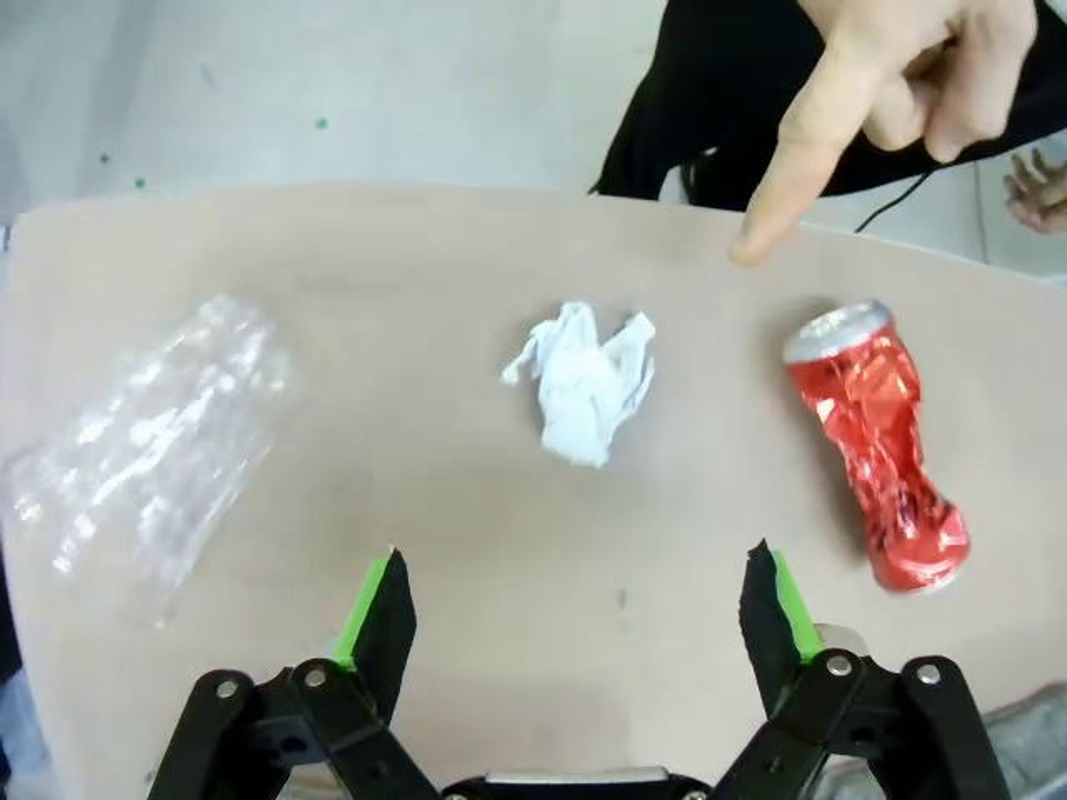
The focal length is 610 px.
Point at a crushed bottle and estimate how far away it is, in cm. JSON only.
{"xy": [142, 442], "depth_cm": 23.2}
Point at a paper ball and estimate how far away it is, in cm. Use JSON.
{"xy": [581, 387], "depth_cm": 22.9}
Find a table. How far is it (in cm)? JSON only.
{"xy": [417, 234], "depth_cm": 24.3}
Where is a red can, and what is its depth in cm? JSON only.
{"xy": [876, 450], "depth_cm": 22.6}
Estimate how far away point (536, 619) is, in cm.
25.2
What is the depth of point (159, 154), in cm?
102.0
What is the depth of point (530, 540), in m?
0.251
